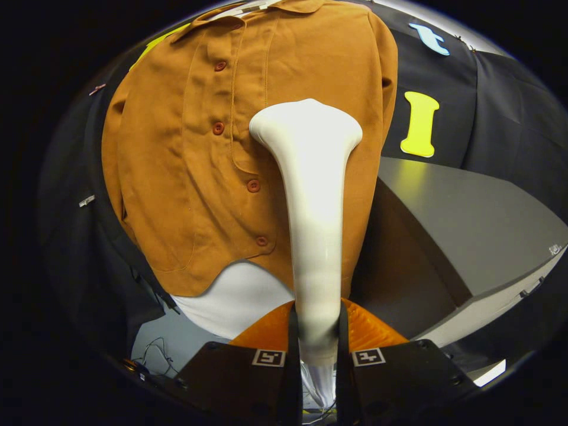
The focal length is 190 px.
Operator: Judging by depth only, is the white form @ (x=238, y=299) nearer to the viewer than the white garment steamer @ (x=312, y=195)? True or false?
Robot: False
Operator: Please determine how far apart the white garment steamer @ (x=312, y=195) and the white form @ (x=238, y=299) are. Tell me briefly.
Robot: approx 256 millimeters
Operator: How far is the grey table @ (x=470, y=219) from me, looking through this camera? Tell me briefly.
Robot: It's about 114 millimeters away.
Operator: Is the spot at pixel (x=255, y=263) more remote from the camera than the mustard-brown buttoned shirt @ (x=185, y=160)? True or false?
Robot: True
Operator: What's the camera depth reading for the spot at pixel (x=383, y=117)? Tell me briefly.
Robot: 178 millimeters, roughly.
